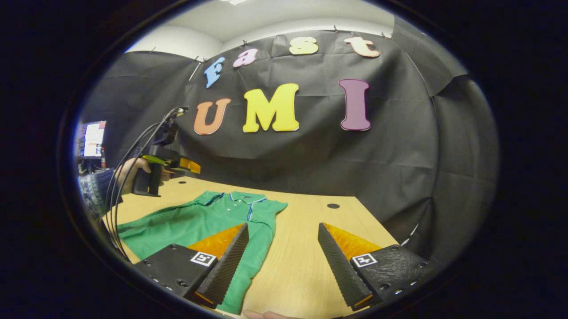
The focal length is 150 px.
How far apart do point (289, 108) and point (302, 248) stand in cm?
70.2

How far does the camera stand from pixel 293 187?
2.519ft

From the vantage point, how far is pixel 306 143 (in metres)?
0.705

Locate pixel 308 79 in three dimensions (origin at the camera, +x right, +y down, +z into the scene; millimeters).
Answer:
(124, -527, 641)

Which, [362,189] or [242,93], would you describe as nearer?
[362,189]

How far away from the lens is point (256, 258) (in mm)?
234

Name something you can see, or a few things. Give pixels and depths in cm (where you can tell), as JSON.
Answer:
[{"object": "light wood-grain worktop", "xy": [306, 261], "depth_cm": 23.5}, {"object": "white ceiling", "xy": [266, 20]}]

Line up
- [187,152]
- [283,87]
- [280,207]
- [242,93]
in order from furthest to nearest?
[187,152]
[242,93]
[283,87]
[280,207]

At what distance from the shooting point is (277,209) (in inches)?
19.90

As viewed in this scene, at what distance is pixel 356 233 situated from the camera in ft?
1.094

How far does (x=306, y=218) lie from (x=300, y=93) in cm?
67.2

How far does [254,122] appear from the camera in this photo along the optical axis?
777 mm

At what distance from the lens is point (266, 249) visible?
269 millimetres

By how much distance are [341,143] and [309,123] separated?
0.636ft

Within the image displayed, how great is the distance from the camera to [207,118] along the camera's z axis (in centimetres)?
86.0

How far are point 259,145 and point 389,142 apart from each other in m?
0.687

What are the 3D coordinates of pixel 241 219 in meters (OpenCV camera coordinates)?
(-0.145, 0.211, 0.416)

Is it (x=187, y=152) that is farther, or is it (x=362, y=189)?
(x=187, y=152)
